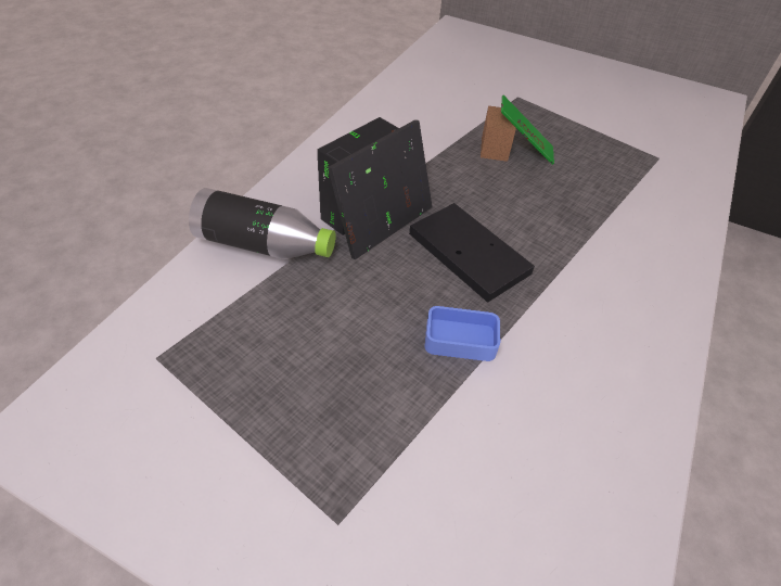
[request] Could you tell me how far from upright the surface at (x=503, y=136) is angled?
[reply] 0 deg
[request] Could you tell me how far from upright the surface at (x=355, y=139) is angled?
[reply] 90 deg
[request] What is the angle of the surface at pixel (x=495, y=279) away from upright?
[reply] 90 deg
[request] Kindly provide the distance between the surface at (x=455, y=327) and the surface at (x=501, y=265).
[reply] 3.9 inches
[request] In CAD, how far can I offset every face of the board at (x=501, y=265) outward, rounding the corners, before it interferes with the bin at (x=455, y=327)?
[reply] 1.2 inches
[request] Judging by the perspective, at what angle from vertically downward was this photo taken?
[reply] 41 deg
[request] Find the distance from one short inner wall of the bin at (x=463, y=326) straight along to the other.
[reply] 2.6 inches
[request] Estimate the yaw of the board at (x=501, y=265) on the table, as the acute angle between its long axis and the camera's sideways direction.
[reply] 51 deg
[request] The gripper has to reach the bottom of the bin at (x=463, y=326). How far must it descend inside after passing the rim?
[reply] 0.7 inches
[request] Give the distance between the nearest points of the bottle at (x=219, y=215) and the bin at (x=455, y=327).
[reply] 5.1 inches
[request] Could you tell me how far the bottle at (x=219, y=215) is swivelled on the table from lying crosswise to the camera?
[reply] 16 deg
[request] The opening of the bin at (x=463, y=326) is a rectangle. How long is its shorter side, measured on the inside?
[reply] 1.6 inches
